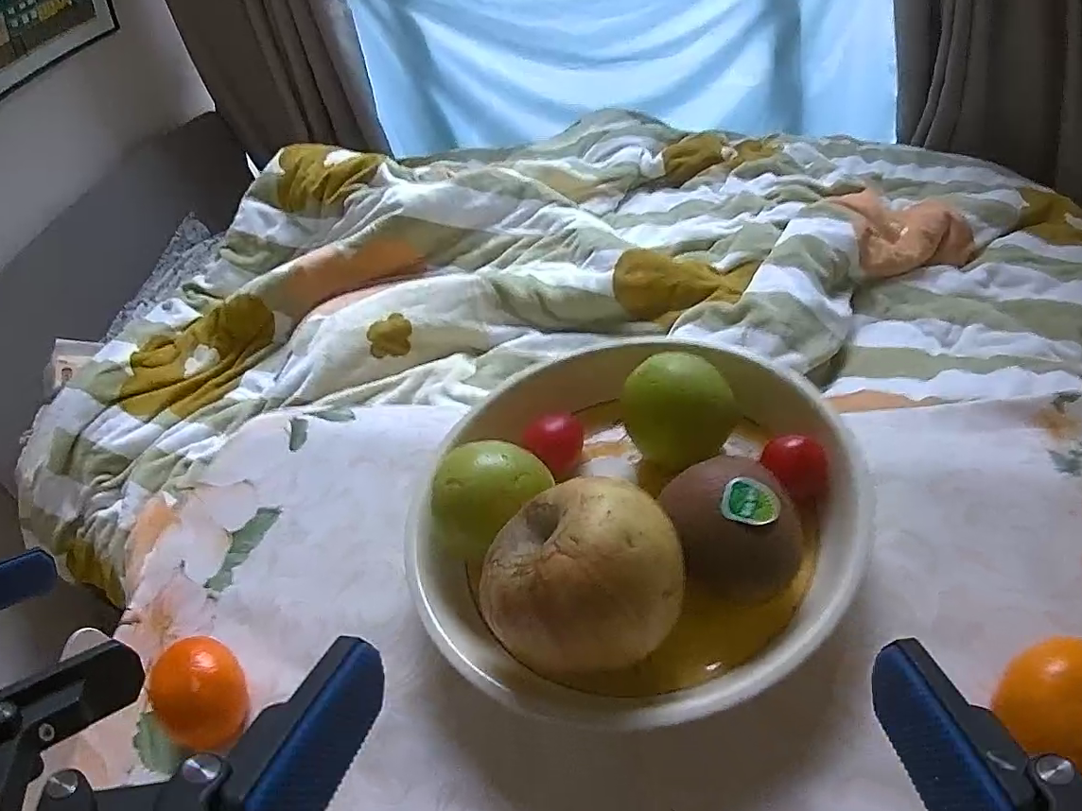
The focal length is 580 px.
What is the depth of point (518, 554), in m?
0.193
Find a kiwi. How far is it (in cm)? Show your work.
Pixel: (741, 560)
Edges: (710, 459), (763, 600)
Size in the image = √((763 − 710)² + (600 − 459)²) = 151 px
True size ≈ 5.8 cm
Depth = focal length × true size / size in the image = 580 × 5.8 / 151 = 22.3 cm
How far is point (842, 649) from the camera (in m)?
0.217
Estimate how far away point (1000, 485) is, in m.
0.250
